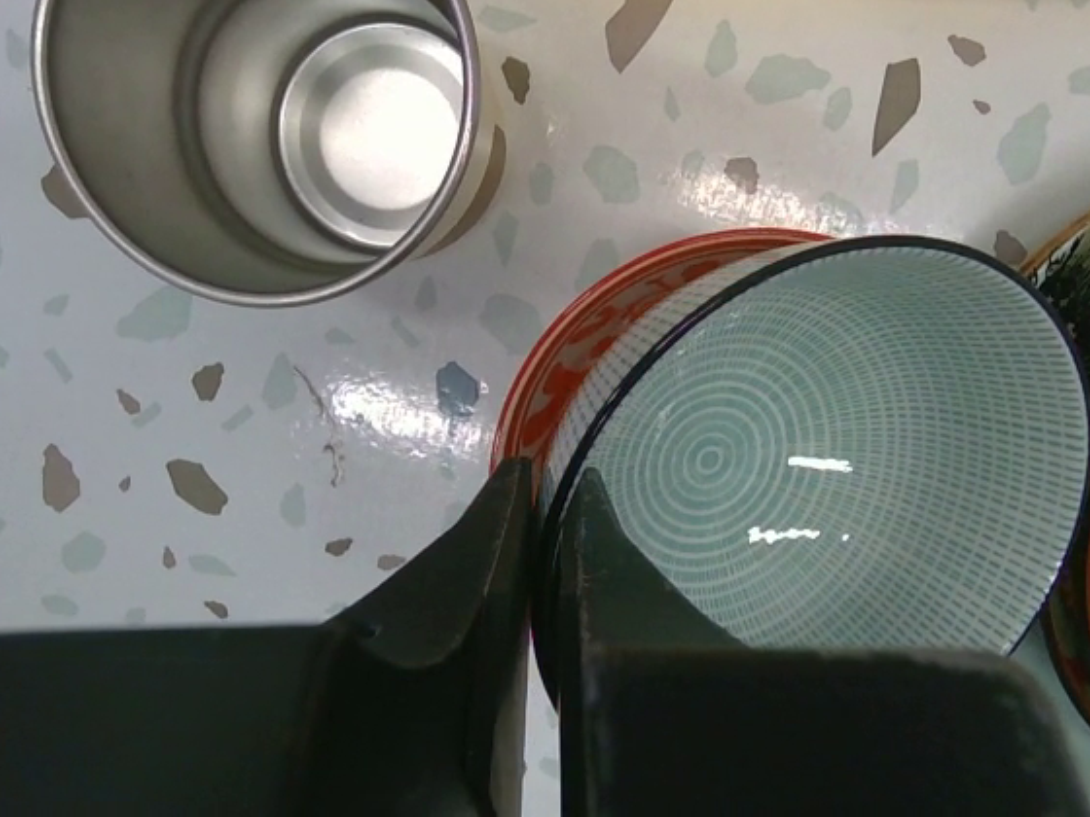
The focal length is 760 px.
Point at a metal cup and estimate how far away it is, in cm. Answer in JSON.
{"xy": [267, 115], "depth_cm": 20.6}
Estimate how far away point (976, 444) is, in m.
0.16
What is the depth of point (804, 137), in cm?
20.8
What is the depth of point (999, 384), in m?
0.15
